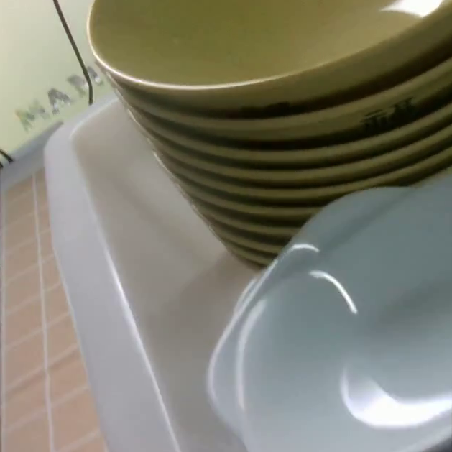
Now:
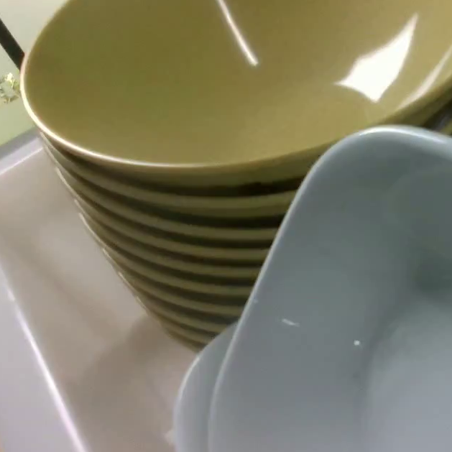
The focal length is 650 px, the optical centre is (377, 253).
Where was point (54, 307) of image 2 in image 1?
[136, 232]
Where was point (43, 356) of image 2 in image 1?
[115, 271]
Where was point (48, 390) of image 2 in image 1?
[116, 301]
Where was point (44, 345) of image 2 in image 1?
[117, 262]
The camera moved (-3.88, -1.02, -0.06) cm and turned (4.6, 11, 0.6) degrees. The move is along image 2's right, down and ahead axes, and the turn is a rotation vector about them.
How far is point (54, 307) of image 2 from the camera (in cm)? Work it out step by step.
Same point in image 1: (136, 232)
Lens distortion: small
Without the rotation = (136, 232) rotated by (-4.6, -11, -0.6) degrees = (-19, 288)
Shift in x = -19 − 54 = -73 px
Pixels from centre = -19 − 377 = -396 px
Depth = (focal length × move right − pixels from centre × move ahead) ÷ shift = (650 × (-3.88) − (-396) × (-0.06)) ÷ (-73) = (-2522 − 23.76) ÷ (-73) = -2545.76 ÷ (-73) = 34.9 cm
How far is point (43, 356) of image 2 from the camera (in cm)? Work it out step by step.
Same point in image 1: (115, 271)
Lens distortion: small
Without the rotation = (115, 271) rotated by (-4.6, -11, -0.6) degrees = (-46, 332)
Shift in x = -46 − 43 = -89 px
Pixels from centre = -46 − 377 = -423 px
Depth = (focal length × move right − pixels from centre × move ahead) ÷ shift = (650 × (-3.88) − (-423) × (-0.06)) ÷ (-89) = (-2522 − 25.38) ÷ (-89) = -2547.38 ÷ (-89) = 28.6 cm
